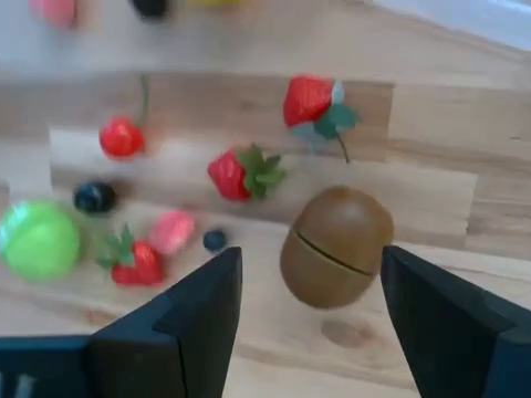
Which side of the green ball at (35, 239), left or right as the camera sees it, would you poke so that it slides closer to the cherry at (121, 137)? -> left
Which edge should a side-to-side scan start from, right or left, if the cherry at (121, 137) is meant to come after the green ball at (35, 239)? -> left
